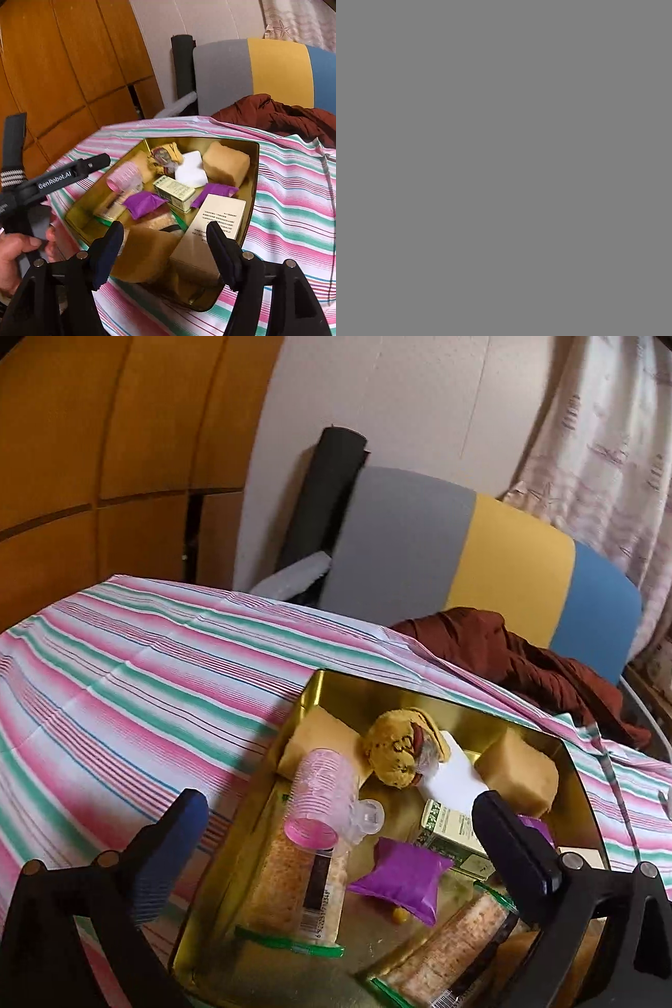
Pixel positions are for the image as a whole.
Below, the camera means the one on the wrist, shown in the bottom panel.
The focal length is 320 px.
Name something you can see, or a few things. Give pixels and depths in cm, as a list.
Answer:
- gold tin box [436,701]: 29.2 cm
- cracker pack [289,878]: 15.1 cm
- pink hair roller [319,794]: 17.1 cm

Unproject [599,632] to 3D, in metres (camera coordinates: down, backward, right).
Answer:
(-0.157, -0.807, 0.894)

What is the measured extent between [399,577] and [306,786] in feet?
2.807

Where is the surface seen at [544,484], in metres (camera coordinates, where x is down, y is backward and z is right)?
(-0.706, -0.821, 0.750)

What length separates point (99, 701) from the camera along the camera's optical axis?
26.1cm

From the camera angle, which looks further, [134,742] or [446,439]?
[446,439]

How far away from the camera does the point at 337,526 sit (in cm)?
100.9

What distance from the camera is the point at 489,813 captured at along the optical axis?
0.289ft

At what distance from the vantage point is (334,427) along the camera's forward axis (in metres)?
0.890

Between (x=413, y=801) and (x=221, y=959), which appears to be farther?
(x=413, y=801)

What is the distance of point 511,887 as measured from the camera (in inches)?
2.60

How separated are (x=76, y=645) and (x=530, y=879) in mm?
496

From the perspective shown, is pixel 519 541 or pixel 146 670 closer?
pixel 146 670

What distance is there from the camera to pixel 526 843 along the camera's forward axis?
6.7 cm

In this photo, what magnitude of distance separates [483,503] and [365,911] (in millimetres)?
1052

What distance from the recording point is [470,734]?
0.984 ft

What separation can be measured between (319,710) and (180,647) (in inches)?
8.66

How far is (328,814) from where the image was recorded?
164 millimetres
